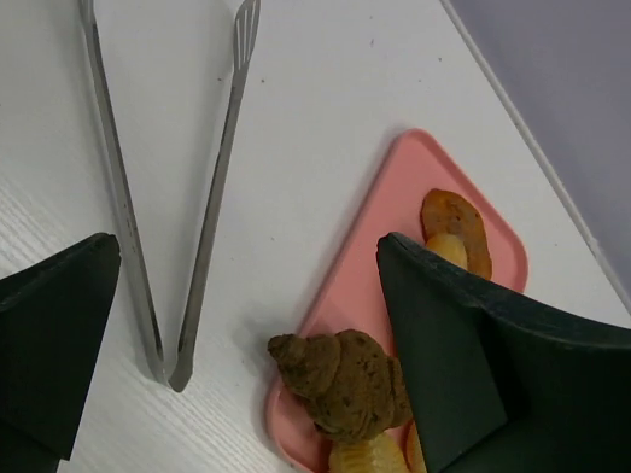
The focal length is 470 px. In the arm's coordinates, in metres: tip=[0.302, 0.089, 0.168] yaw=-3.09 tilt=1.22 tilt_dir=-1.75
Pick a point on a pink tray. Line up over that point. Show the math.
Pink tray: at (416, 165)
Where the gripper would land: (113, 277)
Error right in the picture ≈ 0.270 m
Error up in the picture ≈ 0.114 m
Picture right, in the arm's axes = (cos(yaw), sin(yaw)) = (cos(-3.09), sin(-3.09)) = (-0.999, -0.052)
Picture up, in the arm's axes = (-sin(yaw), cos(yaw)) = (0.052, -0.999)
Move = error right × picture right + error up × picture up = 0.270 × (-0.999, -0.052) + 0.114 × (0.052, -0.999) = (-0.264, -0.128) m
Target = tip + move = (0.302, 0.089) + (-0.264, -0.128) = (0.038, -0.039) m
Length of the move = √((-0.264)² + (-0.128)²) = 0.293 m
Lined up to begin with (within 0.02 m)? 0.293 ≥ 0.02, so no
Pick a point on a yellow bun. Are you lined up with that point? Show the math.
Yellow bun: at (447, 244)
Where the gripper would land: (113, 277)
Error right in the picture ≈ 0.261 m
Error up in the picture ≈ 0.036 m
Picture right, in the arm's axes = (cos(yaw), sin(yaw)) = (cos(-3.09), sin(-3.09)) = (-0.999, -0.052)
Picture up, in the arm's axes = (-sin(yaw), cos(yaw)) = (0.052, -0.999)
Move = error right × picture right + error up × picture up = 0.261 × (-0.999, -0.052) + 0.036 × (0.052, -0.999) = (-0.259, -0.050) m
Target = tip + move = (0.302, 0.089) + (-0.259, -0.050) = (0.043, 0.039) m
Length of the move = √((-0.259)² + (-0.050)²) = 0.264 m
Lined up (within 0.02 m)? 0.264 ≥ 0.02, so no
